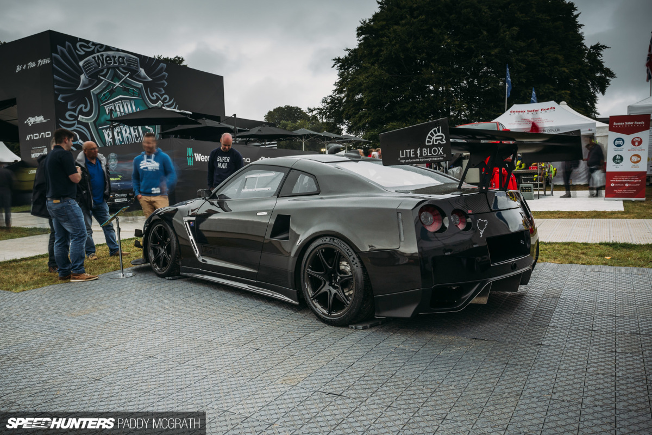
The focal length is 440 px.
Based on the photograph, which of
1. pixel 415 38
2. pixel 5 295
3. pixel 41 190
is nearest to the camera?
pixel 5 295

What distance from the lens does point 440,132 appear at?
2818 mm

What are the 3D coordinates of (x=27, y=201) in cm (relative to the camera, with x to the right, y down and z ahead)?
(-834, -45, 1244)

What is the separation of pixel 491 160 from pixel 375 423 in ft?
6.47

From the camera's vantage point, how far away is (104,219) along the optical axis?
23.1ft

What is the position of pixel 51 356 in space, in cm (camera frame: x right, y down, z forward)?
(-176, 89, 285)

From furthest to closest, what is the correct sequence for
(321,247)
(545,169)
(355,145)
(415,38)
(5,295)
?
(355,145) > (415,38) > (545,169) > (5,295) > (321,247)

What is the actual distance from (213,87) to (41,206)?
1664cm

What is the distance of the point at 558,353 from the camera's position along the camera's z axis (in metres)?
2.63

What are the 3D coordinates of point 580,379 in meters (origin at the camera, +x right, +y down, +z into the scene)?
(1.31, 0.84, 2.29)

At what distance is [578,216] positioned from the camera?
30.4 ft

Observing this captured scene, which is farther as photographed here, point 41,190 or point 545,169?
point 545,169

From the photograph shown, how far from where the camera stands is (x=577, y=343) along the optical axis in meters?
2.76

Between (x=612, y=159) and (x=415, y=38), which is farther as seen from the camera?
(x=415, y=38)

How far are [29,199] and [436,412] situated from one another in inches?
546

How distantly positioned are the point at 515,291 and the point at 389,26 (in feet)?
92.7

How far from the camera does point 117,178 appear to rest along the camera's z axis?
11.6 m

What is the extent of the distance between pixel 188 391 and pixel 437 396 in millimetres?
1271

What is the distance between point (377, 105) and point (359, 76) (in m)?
2.12

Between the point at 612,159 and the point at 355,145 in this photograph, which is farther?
the point at 355,145

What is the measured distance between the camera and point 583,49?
95.5 feet

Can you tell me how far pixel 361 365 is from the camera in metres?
2.59

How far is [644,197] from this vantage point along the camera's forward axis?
12.4 metres
